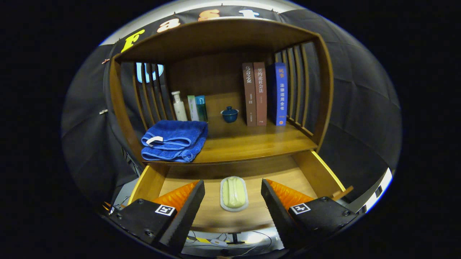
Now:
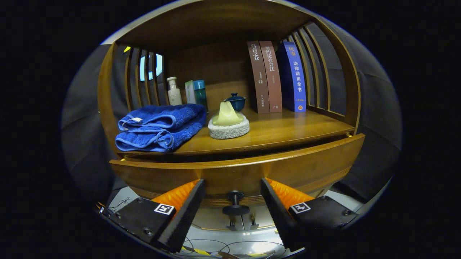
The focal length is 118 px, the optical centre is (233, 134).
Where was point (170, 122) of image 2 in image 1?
[187, 143]
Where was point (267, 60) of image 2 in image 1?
[258, 82]
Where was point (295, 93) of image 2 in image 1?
[278, 111]
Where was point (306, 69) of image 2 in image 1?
[292, 85]
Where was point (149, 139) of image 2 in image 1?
[174, 154]
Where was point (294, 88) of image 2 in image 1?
[277, 107]
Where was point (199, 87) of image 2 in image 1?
[200, 102]
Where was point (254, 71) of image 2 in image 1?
[245, 93]
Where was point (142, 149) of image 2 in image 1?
[168, 160]
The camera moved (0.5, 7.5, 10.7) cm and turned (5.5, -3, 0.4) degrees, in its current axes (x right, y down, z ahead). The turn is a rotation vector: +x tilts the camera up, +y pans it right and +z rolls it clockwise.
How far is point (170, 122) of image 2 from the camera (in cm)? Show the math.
Same point in image 1: (187, 143)
Lens distortion: too large to triangulate
Depth by eye: about 17.9 cm
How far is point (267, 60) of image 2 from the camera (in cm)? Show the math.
Same point in image 1: (258, 82)
Lens distortion: too large to triangulate
Depth by eye: about 25.6 cm
